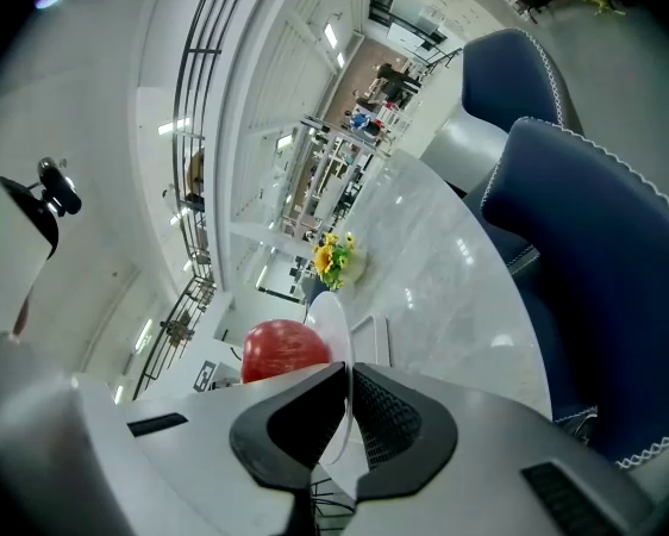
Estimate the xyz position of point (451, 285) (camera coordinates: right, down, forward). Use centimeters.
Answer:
(18.3, 2.6, 24.8)

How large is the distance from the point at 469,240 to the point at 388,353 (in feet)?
0.827

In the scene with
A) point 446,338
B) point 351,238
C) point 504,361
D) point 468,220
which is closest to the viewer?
point 504,361

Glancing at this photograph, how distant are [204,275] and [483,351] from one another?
5.788 meters

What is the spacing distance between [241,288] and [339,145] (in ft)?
14.391

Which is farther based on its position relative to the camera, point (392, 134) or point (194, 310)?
point (194, 310)

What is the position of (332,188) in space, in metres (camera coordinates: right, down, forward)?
(-0.037, -1.216, 2.654)

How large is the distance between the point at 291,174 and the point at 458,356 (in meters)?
3.045

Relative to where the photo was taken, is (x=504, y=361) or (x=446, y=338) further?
(x=446, y=338)

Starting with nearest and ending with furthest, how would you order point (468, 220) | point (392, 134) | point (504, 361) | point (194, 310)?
point (504, 361), point (468, 220), point (392, 134), point (194, 310)

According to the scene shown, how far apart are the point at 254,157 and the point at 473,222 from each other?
12.706 ft

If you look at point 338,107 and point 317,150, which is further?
point 338,107

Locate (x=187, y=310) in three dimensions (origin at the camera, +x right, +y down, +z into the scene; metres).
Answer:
(-3.919, 1.072, 4.027)

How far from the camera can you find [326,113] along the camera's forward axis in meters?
3.776

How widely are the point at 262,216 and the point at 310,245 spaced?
129.6 cm

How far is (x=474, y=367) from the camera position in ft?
0.542

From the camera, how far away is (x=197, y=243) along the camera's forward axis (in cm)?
378.2

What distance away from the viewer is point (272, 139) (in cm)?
334.5

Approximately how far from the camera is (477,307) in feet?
0.632

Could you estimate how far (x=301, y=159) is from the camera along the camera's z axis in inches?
101.90

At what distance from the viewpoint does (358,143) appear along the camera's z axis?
210.4cm

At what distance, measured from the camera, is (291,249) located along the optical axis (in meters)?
3.359

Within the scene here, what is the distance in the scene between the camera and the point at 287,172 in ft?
8.272
